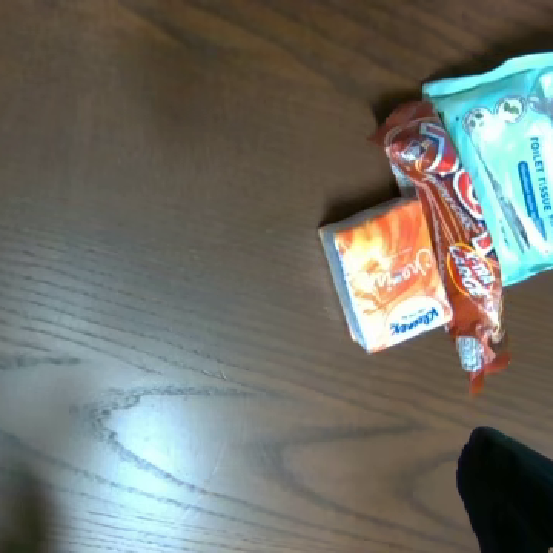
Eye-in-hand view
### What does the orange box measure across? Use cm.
5.3 cm

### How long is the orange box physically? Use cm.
7.5 cm

